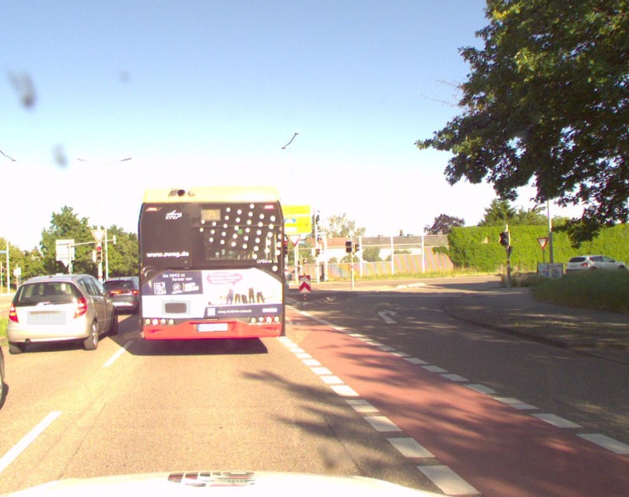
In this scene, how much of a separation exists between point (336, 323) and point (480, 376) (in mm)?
7421

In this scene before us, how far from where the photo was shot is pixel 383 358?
31.1 feet

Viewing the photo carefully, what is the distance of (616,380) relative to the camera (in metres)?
8.12

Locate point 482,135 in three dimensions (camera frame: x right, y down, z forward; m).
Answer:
(3.77, -2.62, 13.87)

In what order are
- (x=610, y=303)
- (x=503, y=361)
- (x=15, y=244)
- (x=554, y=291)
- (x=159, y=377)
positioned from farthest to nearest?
1. (x=15, y=244)
2. (x=554, y=291)
3. (x=610, y=303)
4. (x=503, y=361)
5. (x=159, y=377)

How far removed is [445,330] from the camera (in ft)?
45.1

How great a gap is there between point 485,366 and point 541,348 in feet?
8.91

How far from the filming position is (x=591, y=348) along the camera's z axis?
1079 cm

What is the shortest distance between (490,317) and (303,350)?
743 centimetres

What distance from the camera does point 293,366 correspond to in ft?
27.7

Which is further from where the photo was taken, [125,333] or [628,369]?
[125,333]

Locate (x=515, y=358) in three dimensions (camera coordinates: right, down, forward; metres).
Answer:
(3.23, 1.85, 9.77)

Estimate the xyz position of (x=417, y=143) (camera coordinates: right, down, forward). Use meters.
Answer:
(2.58, -2.77, 15.41)

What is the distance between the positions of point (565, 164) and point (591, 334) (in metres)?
7.79

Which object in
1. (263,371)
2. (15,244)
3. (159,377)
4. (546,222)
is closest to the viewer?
(159,377)

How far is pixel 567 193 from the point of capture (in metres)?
20.4

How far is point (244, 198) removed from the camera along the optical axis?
30.1 feet

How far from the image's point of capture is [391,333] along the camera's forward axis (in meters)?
13.1

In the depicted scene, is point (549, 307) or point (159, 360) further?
point (549, 307)

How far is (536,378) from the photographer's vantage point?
804 centimetres

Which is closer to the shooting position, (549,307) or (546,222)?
(549,307)

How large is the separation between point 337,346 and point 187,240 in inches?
153

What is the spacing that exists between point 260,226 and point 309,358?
238 cm
